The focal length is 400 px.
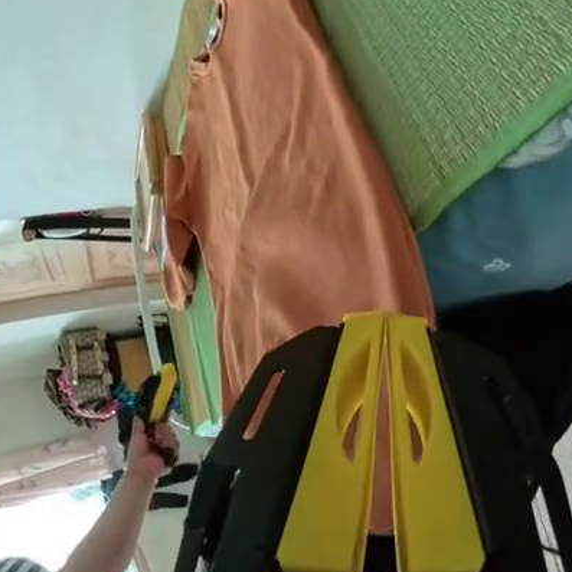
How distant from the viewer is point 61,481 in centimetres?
282.3

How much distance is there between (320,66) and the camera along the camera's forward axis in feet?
1.192

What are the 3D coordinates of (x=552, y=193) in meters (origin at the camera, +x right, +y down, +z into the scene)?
(0.162, -0.062, 0.212)

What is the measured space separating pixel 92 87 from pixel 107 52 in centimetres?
13.4

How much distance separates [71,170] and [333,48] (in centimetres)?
138.6

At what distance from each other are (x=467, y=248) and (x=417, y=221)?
4.4 centimetres

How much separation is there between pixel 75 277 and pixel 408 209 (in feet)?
7.969

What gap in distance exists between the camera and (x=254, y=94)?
554 millimetres

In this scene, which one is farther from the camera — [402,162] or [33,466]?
[33,466]

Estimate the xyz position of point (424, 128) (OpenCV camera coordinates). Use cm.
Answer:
(9.0, -11.0, 25.7)

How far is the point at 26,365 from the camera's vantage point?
302.4 cm

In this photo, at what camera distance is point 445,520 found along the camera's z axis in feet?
0.190

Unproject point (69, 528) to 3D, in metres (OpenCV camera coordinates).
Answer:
(-1.960, 1.941, 2.890)

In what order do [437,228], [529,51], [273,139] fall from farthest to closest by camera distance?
[273,139]
[437,228]
[529,51]

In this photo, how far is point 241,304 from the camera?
0.598 metres

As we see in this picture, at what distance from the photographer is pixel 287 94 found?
0.455 m

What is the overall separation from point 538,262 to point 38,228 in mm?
1884

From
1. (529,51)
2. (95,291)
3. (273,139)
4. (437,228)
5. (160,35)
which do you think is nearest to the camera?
(529,51)

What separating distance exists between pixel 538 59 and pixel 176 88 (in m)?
1.080

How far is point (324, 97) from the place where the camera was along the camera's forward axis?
1.187 ft

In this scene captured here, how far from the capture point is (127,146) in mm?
1407

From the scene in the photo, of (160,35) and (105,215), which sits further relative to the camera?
(105,215)

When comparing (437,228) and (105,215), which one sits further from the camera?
(105,215)
